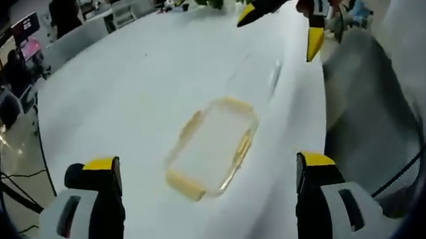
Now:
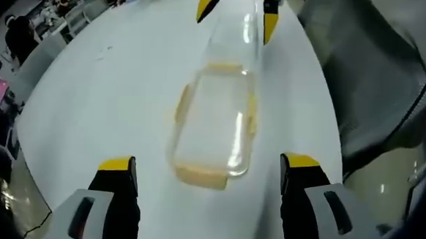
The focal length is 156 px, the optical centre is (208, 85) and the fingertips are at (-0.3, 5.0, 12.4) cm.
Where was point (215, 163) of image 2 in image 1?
[200, 179]
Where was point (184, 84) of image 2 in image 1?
[197, 110]
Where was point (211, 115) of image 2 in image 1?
[211, 142]
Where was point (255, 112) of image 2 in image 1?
[245, 150]
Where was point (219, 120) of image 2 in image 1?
[216, 148]
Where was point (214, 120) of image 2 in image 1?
[211, 146]
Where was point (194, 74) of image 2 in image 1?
[208, 103]
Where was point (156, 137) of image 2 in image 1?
[160, 146]
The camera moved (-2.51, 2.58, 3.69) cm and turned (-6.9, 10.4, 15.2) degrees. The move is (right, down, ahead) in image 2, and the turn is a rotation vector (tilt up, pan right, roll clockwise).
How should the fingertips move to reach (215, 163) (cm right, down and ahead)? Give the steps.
Same point in image 1: (200, 179)
Lens distortion: too large to triangulate
Estimated depth ≈ 18.1 cm
Right of the camera ≈ 0.9 cm
Down from the camera ≈ 10.0 cm
Offset = (right, down, depth) − fingertips = (0.9, 10.0, 18.1) − (-0.3, 5.0, 12.4) = (1.2, 5.0, 5.7) cm
If I closed now, would that point be between the fingertips? no
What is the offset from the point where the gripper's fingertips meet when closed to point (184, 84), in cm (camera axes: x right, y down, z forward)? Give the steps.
Same point in image 1: (197, 110)
Lens distortion: small
With the camera's turn undone = (197, 110) rotated by (6.9, -10.4, -15.2) degrees = (173, 97)
Shift in y = 97 − 84 = 13 px
Pixels from centre = 97 − 85 = 12 px
Depth = (focal length × move down − pixels from centre × move ahead) ÷ shift = (156 × 2.58 − 12 × 3.69) ÷ 13 = (402.48 − 44.28) ÷ 13 = 358.2 ÷ 13 = 27.6 cm
Right of the camera = (x − centre x) × depth ÷ focal length = (184 − 208) × 27.6 ÷ 156 = -4.2 cm
Down from the camera = (y − centre y) × depth ÷ focal length = (84 − 85) × 27.6 ÷ 156 = -0.2 cm
Offset = (right, down, depth) − fingertips = (-4.2, -0.2, 27.6) − (-0.3, 5.0, 12.4) = (-3.9, -5.2, 15.2) cm
If I closed now, would that point be between the fingertips? no
